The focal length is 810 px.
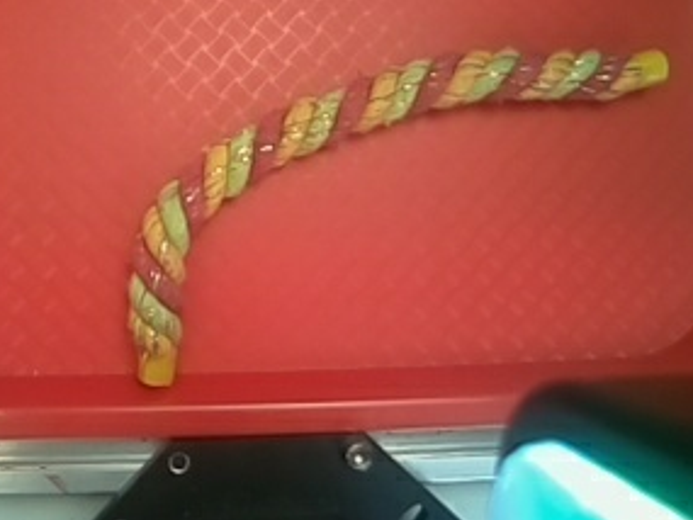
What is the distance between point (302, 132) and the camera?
26.4cm

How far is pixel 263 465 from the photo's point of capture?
0.861 feet

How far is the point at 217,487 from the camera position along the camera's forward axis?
259 millimetres

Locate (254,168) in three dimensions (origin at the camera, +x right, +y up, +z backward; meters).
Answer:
(-0.029, 0.029, -0.262)

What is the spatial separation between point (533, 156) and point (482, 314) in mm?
57

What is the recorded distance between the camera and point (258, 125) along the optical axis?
0.267m

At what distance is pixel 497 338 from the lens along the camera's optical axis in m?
0.284

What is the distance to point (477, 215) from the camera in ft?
0.927

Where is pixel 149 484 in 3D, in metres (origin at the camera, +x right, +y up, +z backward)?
(-0.062, -0.073, -0.257)

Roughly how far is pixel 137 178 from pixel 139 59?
41 mm

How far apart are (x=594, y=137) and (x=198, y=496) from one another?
0.180m

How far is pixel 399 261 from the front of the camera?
0.913 ft

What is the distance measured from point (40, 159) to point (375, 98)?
0.115 metres

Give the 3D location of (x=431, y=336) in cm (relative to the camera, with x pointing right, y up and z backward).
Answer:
(2.8, -2.6, -28.0)

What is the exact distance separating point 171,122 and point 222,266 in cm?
5.2

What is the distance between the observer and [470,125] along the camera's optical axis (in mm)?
282

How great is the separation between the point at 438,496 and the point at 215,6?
0.595 ft

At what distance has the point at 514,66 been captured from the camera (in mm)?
278
